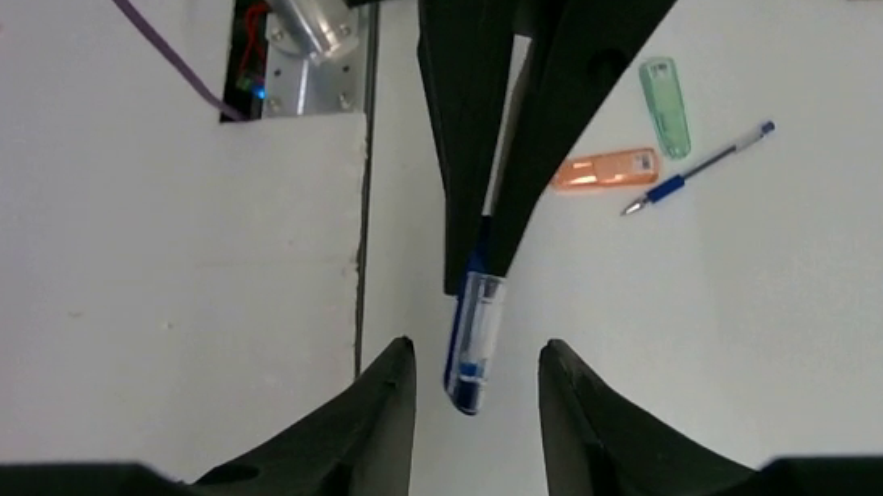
- grip width for the cap: 11 millimetres.
- the cap size along longest axis: 35 millimetres.
- spatial distance the orange stub located at (604, 170) to the mint-green stub located at (661, 105): 70 millimetres.
- the capless blue pen distance to camera: 484 millimetres.
